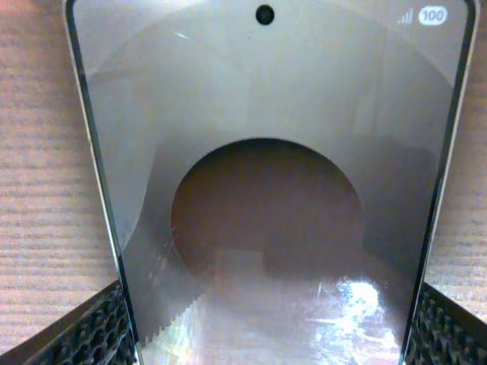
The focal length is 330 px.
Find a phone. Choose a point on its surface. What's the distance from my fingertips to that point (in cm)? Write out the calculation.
Where the fingertips would meet: at (276, 299), depth ≈ 9.5 cm
Phone: at (271, 106), depth ≈ 6.8 cm
Ahead = object depth - fingertip depth = 6.8 - 9.5 = -2.7 cm
Right of the fingertips ≈ -0.1 cm
Down from the fingertips ≈ -4.9 cm
Distance = √(ahead² + right² + down²) = √((-2.7)² + (-0.1)² + (-4.9)²) = 5.6 cm
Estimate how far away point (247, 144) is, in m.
0.072
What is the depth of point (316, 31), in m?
0.062
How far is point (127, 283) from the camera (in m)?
0.085
